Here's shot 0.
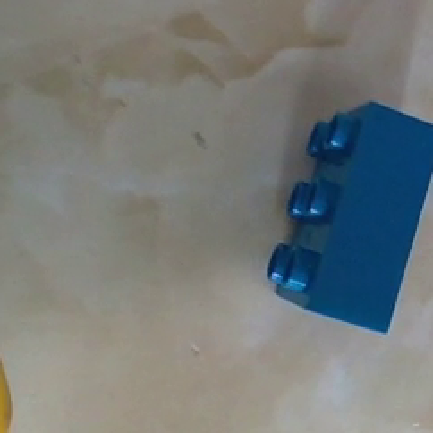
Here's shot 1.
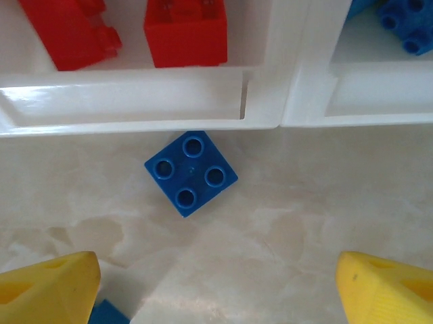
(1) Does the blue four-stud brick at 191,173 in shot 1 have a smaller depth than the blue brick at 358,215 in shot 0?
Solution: yep
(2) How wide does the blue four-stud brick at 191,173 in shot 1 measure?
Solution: 3.1 centimeters
